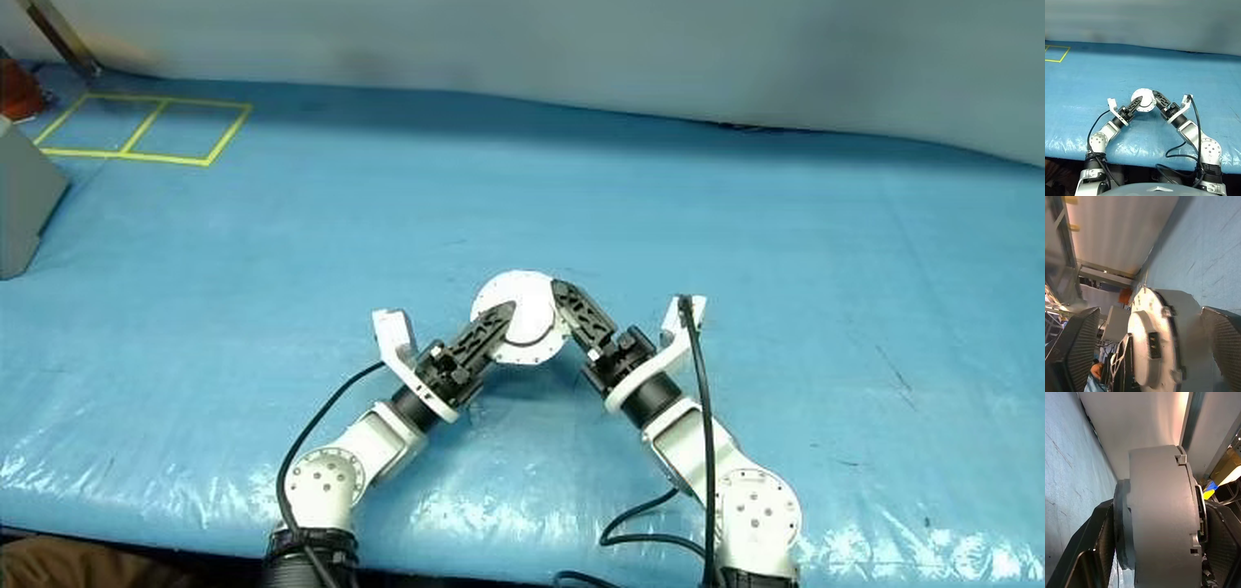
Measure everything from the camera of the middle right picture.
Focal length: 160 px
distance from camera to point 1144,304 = 0.13 m
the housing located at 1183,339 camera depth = 0.09 m
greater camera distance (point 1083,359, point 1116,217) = point 1116,217
